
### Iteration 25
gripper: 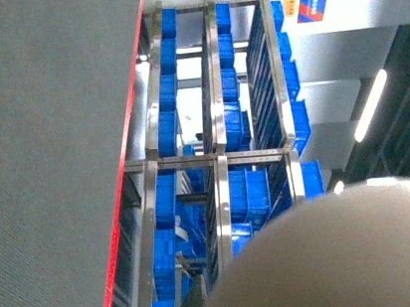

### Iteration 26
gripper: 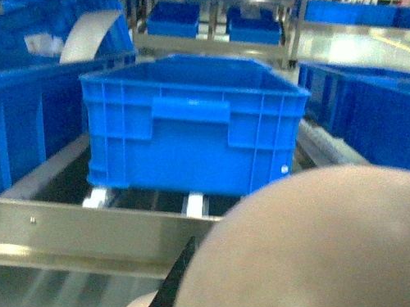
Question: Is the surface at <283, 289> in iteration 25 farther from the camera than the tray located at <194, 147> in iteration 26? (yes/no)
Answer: No.

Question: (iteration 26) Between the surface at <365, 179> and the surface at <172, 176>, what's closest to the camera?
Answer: The surface at <365, 179>.

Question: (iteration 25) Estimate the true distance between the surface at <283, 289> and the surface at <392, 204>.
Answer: 1.0 in.

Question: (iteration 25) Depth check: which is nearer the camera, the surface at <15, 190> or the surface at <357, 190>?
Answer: The surface at <357, 190>.

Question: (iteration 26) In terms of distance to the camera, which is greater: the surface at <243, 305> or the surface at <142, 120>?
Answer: The surface at <142, 120>.

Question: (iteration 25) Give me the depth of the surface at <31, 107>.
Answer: 13.1 in.

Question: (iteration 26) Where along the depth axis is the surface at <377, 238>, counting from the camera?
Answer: 2.5 in.

